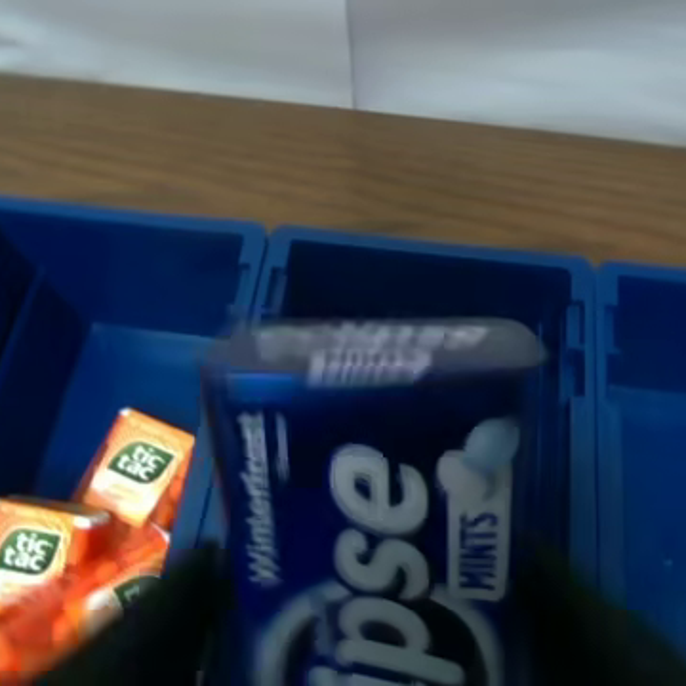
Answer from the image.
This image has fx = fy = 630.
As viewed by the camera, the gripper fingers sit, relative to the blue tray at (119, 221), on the right.
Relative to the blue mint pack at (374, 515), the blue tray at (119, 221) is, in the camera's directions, 3.3 in left, 2.4 in up and 4.8 in forward.
